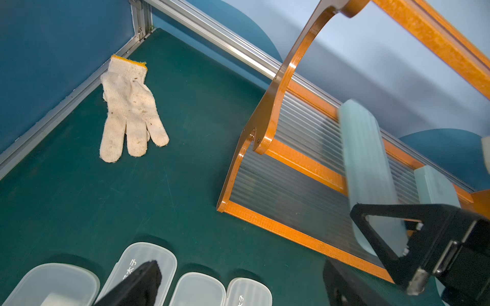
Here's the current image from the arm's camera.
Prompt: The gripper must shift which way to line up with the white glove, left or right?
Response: left

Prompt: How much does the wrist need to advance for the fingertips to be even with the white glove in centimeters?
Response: 26.0 cm

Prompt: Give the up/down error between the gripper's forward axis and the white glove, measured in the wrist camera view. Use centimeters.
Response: up by 3.8 cm

